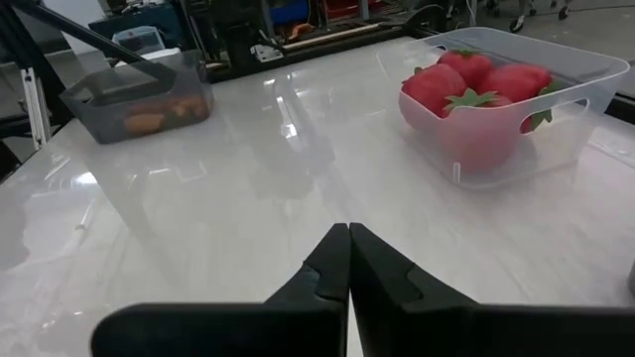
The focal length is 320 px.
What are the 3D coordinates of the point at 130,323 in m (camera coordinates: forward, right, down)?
(0.035, -0.021, 0.016)

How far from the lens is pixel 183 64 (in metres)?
0.560

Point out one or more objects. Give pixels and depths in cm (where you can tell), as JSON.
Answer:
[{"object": "clear basket", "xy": [496, 99]}, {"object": "grey basket", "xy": [139, 104], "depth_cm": 46.1}]

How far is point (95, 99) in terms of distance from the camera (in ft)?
1.745

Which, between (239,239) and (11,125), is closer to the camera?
(239,239)

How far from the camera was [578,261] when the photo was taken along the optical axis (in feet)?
0.685

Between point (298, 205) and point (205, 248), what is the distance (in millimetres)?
89

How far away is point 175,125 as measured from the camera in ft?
1.615

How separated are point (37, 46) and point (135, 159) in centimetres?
34.1

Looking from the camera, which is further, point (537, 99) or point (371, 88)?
point (371, 88)

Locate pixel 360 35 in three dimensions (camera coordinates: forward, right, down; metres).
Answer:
(0.705, 0.091, -0.319)

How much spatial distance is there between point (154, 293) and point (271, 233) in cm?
10.0

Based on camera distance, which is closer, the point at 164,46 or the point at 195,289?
the point at 195,289

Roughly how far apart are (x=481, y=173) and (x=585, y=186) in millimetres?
78

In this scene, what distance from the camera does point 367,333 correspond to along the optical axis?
0.079m

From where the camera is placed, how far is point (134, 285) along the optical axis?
25.4cm

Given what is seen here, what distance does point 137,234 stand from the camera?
0.305 meters

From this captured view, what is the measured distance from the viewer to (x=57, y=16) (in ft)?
1.752
